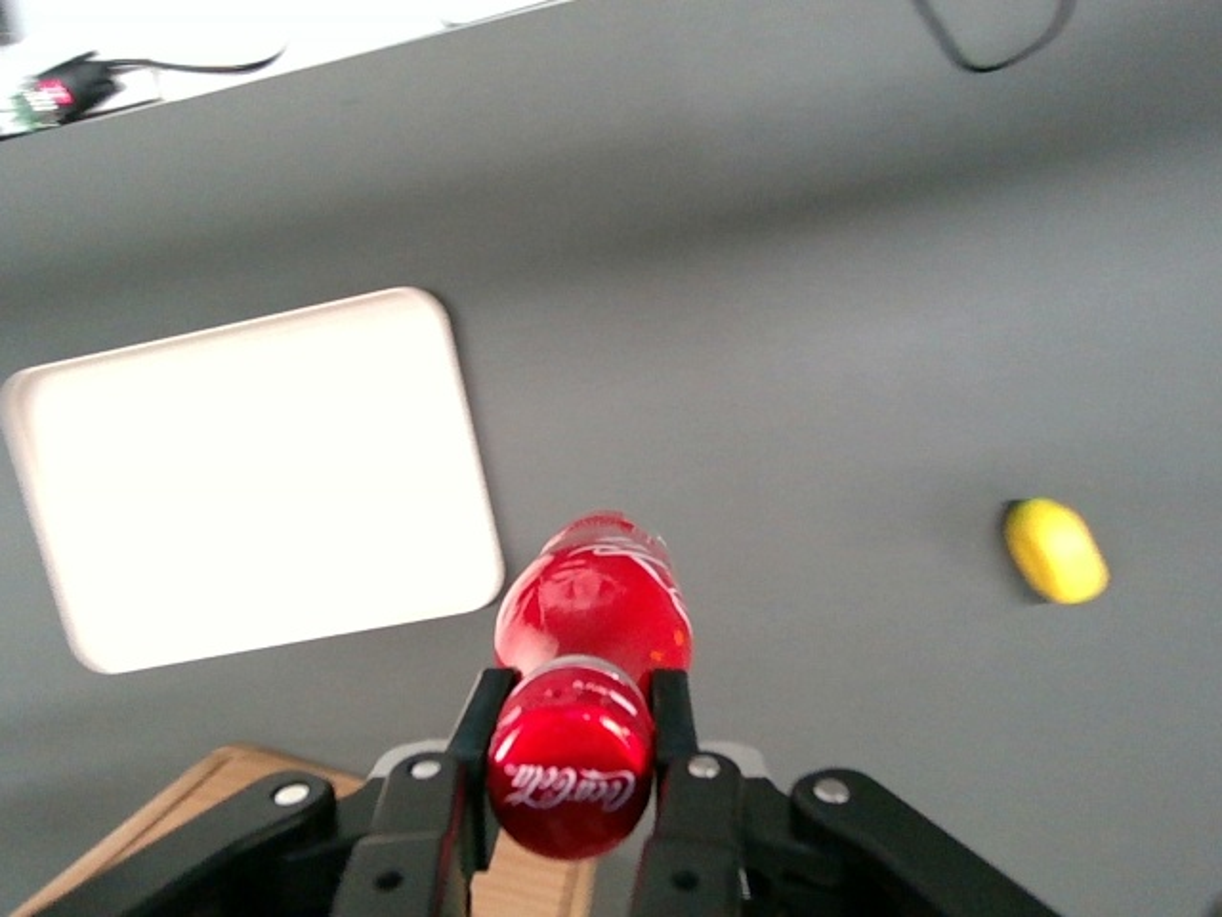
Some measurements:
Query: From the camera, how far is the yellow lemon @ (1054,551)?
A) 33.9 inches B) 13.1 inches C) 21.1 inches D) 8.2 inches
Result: C)
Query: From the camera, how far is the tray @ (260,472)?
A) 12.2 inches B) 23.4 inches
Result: B)
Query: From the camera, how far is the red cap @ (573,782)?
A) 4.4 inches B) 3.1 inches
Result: A)
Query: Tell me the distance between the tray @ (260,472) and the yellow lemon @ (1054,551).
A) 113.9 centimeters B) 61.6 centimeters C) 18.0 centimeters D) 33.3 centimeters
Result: B)
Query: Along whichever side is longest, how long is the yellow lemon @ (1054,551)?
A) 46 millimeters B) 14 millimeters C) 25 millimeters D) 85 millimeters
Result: D)
